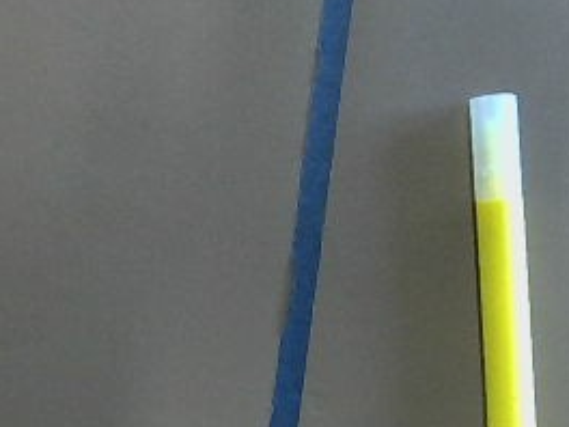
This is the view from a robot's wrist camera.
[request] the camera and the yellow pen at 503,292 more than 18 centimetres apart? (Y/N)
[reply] Y
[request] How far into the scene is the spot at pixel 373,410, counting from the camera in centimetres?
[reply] 34.9 centimetres
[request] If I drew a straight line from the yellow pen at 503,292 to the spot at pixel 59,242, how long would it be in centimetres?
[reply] 15.4 centimetres
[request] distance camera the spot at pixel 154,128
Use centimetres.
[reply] 34.9 centimetres
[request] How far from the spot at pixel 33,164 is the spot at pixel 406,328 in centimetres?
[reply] 14.3 centimetres
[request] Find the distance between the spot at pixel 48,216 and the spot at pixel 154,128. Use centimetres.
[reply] 4.9 centimetres
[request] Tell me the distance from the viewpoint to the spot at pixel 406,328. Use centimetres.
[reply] 35.0 centimetres
